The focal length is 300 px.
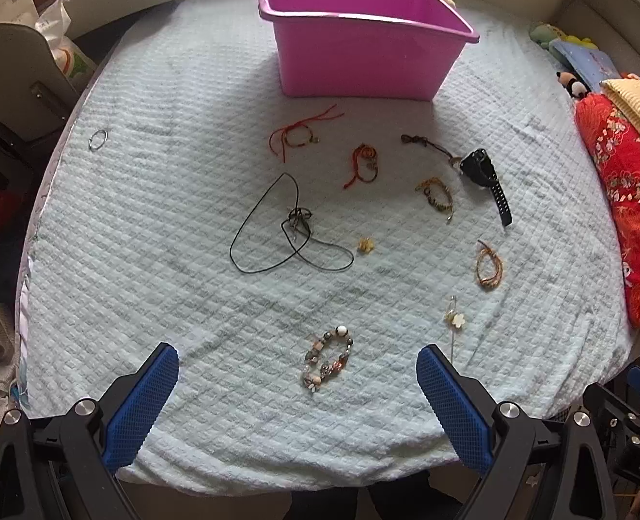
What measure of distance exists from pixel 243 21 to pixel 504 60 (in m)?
0.784

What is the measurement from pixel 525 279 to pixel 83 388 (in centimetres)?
70.0

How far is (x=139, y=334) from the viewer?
334mm

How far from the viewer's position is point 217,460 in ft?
0.946

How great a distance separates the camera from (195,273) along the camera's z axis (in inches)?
14.46

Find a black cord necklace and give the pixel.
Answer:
(288, 228)

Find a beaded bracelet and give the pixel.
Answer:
[328,357]

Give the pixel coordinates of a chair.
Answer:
(7,79)

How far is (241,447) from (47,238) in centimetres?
47.3

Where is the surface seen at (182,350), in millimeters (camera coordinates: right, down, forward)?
(-171, 114, 333)

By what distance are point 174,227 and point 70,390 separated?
299mm

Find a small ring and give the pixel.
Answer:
(98, 138)

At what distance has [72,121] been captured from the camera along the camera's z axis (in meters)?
0.474

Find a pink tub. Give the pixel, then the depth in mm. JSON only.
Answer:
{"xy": [360, 36], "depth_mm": 349}

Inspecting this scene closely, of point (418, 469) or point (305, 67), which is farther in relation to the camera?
point (305, 67)

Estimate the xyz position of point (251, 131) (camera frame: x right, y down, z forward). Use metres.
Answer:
(-0.111, -0.215, 0.453)

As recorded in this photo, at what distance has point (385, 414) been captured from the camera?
0.324 meters

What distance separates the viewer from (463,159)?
46.6 centimetres

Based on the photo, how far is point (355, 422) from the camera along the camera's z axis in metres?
0.320

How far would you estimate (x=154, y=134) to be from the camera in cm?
44.4

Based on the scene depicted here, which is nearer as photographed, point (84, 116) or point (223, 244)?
point (223, 244)

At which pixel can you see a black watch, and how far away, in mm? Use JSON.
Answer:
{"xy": [486, 180], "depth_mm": 429}

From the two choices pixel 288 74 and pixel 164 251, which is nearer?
pixel 164 251
